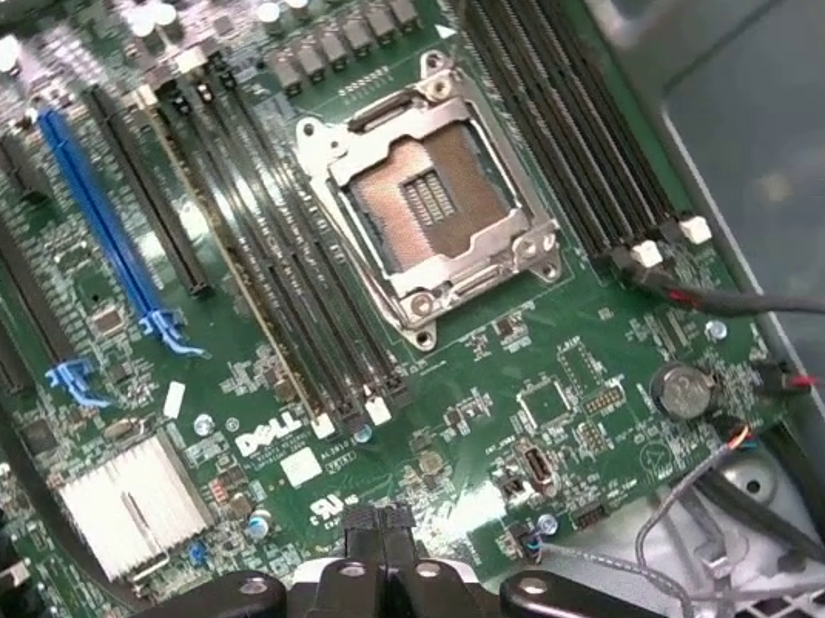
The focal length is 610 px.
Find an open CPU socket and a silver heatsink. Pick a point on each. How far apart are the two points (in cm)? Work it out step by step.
Open CPU socket: at (431, 207), depth ≈ 23.9 cm
Silver heatsink: at (134, 497), depth ≈ 23.2 cm
Difference across the image ≈ 16.0 cm
Depth difference = 23.9 - 23.2 = 0.7 cm
Total distance = sqrt(difference across the image^2 + depth difference^2) = sqrt(16.0^2 + 0.7^2) = 16.0 cm
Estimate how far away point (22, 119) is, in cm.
24.0
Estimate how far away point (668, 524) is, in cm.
25.5
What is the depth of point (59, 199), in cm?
24.3
